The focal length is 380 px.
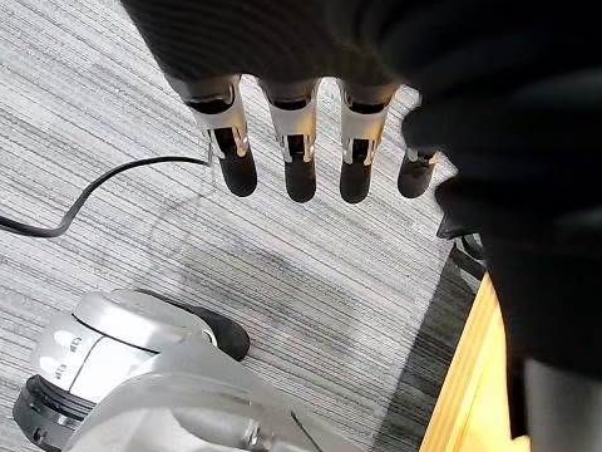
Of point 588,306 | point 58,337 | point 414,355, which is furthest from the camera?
point 414,355

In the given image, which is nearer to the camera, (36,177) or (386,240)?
(36,177)

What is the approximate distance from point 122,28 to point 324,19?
624 mm

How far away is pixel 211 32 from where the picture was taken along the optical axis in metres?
0.082

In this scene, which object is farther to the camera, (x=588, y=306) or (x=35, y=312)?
(x=35, y=312)

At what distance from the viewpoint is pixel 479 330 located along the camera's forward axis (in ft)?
1.641

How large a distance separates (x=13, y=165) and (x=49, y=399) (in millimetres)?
401

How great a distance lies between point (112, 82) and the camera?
0.571 metres

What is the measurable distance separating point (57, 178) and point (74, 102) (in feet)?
0.357

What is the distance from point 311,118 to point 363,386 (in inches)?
22.32

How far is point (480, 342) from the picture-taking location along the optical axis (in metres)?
0.486

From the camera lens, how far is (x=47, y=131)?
53.5cm

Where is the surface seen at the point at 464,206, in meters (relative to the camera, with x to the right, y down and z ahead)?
(0.026, -0.003, 0.059)

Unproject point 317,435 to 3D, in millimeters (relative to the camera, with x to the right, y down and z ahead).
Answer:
(5, 66, 115)

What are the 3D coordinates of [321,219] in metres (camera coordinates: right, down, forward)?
(0.036, -0.011, 0.648)

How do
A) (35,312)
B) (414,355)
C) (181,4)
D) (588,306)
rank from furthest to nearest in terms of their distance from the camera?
(414,355) > (35,312) > (181,4) > (588,306)

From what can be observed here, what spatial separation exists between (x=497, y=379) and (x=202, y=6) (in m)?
0.543

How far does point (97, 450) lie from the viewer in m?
0.092

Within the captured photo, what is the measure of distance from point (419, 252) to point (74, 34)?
633mm

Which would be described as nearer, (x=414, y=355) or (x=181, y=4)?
(x=181, y=4)

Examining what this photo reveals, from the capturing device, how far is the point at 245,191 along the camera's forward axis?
188 millimetres

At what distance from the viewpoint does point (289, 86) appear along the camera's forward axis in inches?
4.49

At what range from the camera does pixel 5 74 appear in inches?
20.89
